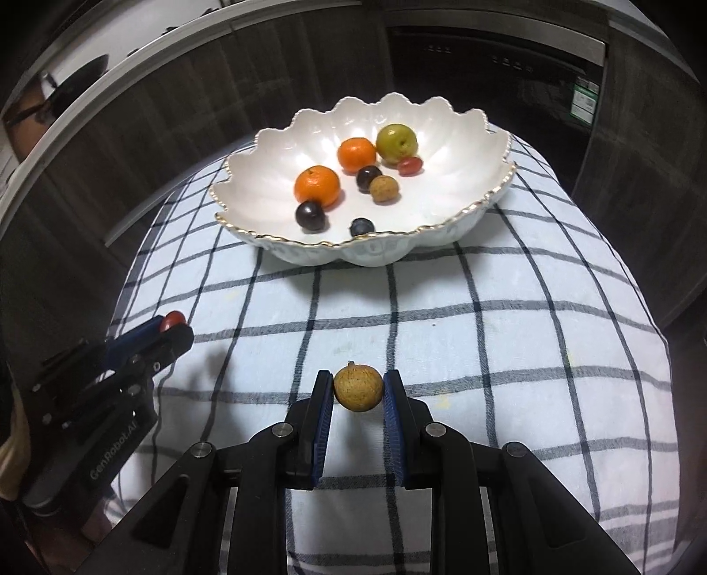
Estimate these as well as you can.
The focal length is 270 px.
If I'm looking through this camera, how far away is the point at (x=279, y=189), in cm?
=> ~27.8 centimeters
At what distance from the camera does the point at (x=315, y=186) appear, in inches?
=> ~9.1 inches
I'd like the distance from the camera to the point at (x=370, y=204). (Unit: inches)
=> ~9.7 inches
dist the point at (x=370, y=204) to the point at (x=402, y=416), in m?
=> ~0.212 meters
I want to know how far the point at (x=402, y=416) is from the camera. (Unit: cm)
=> ~8.2 centimeters
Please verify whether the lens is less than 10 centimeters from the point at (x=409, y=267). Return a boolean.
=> false
